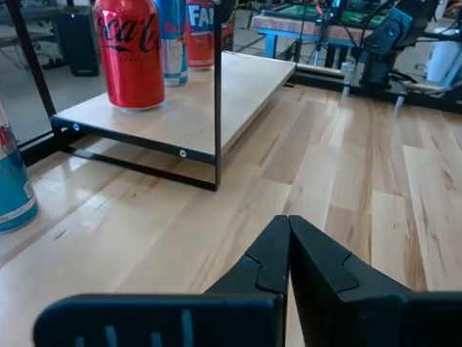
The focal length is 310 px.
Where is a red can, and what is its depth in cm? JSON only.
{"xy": [127, 17], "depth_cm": 30.9}
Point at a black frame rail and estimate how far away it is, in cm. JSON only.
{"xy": [63, 126], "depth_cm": 34.4}
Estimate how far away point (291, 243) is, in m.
0.084
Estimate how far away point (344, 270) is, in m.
0.066
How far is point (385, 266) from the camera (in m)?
0.263
